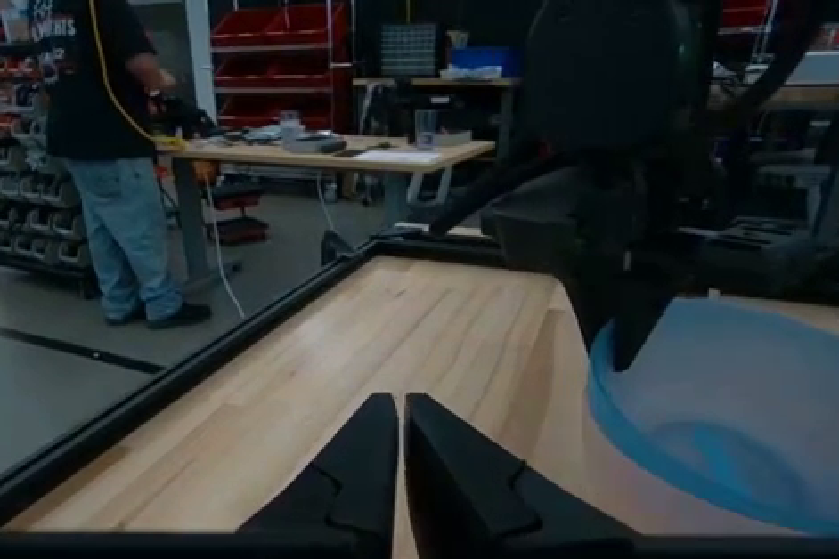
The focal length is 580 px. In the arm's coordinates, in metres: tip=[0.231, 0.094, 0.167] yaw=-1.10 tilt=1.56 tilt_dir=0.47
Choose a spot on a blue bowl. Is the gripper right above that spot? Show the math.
Blue bowl: pixel (747, 428)
Going straight down, the gripper lands: below the image
Gap right in the image ≈ 0.235 m
Gap up in the image ≈ 0.221 m
Image right, in the arm's axes = (cos(yaw), sin(yaw)) = (cos(-1.10), sin(-1.10)) = (0.454, -0.891)
Image up, in the arm's axes = (-sin(yaw), cos(yaw)) = (0.891, 0.454)
Move = gap right * image right + gap up * image up = 0.235 * (0.454, -0.891) + 0.221 * (0.891, 0.454) = (0.304, -0.109) m
New position = tip + move = (0.231, 0.094) + (0.304, -0.109) = (0.535, -0.015) m
Length of the move = sqrt(0.304^2 + (-0.109)^2) = 0.323 m
Lined up (within 0.02 m)? 0.323 >= 0.02, so no
